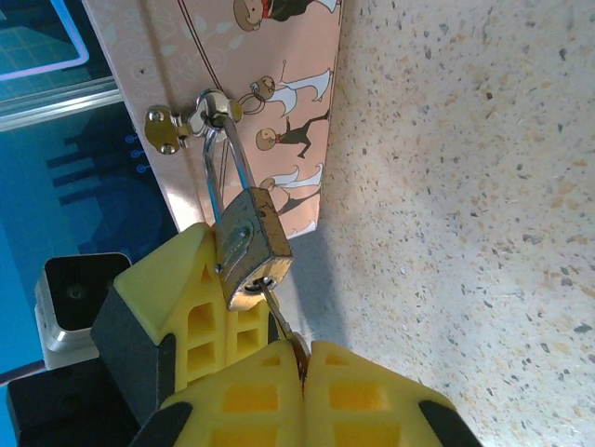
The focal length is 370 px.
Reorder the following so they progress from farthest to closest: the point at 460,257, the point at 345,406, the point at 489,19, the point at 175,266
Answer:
the point at 460,257 → the point at 175,266 → the point at 489,19 → the point at 345,406

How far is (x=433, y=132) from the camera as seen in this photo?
0.427ft

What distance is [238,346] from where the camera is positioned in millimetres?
128

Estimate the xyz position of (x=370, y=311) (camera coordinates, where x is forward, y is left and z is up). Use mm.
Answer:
(243, -48, -56)

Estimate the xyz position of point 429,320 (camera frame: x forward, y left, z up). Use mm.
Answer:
(179, -64, -46)

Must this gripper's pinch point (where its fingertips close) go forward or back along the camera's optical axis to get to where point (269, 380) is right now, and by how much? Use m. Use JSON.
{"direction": "back", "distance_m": 0.021}

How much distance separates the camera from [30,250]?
70.3cm

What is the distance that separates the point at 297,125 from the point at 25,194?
2.545 ft

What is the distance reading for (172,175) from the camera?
162 mm

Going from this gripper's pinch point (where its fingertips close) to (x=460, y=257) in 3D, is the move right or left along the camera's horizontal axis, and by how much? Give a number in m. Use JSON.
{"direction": "right", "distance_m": 0.062}

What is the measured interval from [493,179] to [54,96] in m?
0.90

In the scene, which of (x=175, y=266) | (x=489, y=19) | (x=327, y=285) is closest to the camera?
(x=489, y=19)

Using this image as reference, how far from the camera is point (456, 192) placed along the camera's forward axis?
0.13 metres

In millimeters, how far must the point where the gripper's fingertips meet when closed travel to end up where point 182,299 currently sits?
43

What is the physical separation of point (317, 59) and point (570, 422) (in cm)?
16.4

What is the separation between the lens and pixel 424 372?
0.665 ft

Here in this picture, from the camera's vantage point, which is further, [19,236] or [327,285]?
[19,236]

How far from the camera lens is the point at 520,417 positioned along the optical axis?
0.467 feet

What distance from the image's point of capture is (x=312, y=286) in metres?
0.35

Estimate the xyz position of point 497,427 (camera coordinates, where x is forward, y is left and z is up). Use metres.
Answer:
(0.158, -0.087, -0.088)

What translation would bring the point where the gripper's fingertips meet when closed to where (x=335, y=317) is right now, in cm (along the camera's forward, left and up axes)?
(22.8, -3.1, -4.5)

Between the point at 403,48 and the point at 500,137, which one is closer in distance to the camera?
the point at 500,137

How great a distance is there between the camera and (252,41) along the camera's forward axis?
0.459ft

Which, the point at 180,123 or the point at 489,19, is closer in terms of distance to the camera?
the point at 489,19

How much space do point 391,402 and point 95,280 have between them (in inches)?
6.58

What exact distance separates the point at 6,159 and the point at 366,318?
831mm
